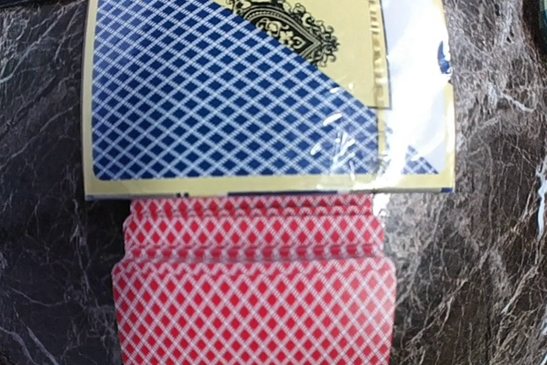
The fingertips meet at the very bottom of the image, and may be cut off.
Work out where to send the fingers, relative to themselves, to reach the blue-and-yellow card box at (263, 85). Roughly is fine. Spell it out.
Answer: Zero centimetres to the right; eight centimetres up; zero centimetres forward
